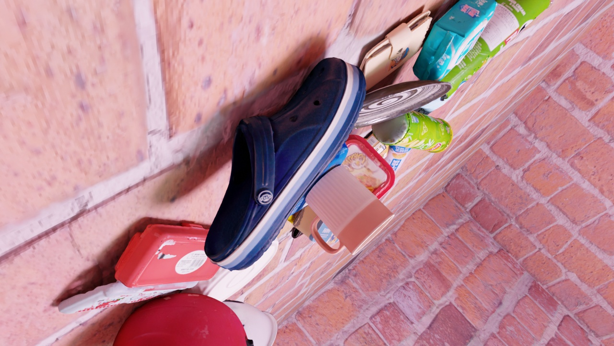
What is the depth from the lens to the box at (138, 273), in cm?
55.8
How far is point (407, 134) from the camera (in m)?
0.78
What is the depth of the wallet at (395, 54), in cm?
57.4
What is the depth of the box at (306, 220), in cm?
91.4
